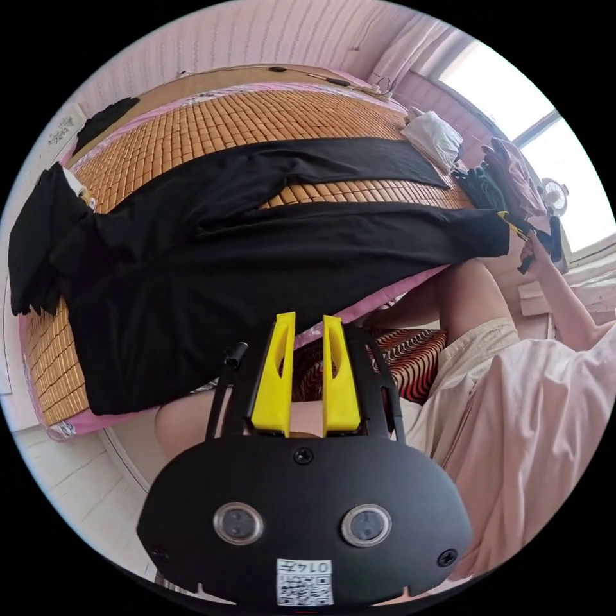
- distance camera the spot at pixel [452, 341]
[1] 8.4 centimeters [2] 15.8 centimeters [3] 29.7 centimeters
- [3]
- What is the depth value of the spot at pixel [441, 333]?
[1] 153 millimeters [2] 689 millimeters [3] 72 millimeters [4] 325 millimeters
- [4]
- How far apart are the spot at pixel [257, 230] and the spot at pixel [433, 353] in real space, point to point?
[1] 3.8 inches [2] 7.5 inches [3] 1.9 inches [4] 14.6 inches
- [4]
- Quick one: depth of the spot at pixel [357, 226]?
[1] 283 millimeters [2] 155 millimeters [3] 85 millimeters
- [1]
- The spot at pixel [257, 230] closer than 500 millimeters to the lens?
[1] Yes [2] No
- [1]
